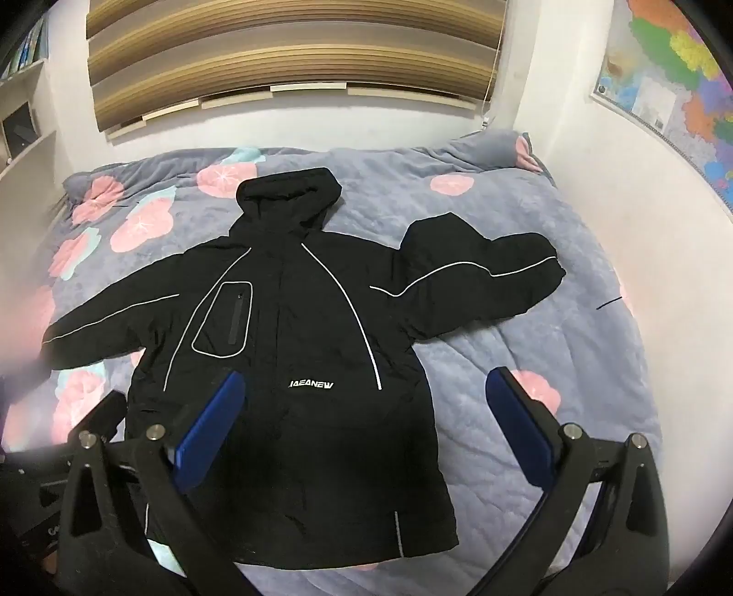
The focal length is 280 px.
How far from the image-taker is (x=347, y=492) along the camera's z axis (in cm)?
31.7

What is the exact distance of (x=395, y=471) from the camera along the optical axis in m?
0.35

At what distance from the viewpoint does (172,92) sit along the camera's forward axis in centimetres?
57.3

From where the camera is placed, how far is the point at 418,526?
27.5 centimetres

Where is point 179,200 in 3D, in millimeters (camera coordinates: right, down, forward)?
(-567, -292, 714)

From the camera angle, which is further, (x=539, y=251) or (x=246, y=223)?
(x=246, y=223)

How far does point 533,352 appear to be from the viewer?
0.46 metres

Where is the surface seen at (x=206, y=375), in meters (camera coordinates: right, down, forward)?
(-0.270, 0.143, 0.424)

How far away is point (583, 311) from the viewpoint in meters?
0.44

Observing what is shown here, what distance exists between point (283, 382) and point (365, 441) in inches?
6.39

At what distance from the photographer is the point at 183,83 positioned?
22.19 inches

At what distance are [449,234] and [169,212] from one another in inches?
30.57

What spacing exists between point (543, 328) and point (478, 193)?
0.40 metres

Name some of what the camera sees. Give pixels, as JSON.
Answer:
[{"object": "colourful map", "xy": [674, 92]}]

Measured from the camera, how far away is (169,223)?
2.150ft

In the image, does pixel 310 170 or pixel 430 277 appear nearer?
pixel 430 277

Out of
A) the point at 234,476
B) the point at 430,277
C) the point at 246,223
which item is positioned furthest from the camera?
the point at 246,223

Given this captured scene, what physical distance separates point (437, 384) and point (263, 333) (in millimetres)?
322
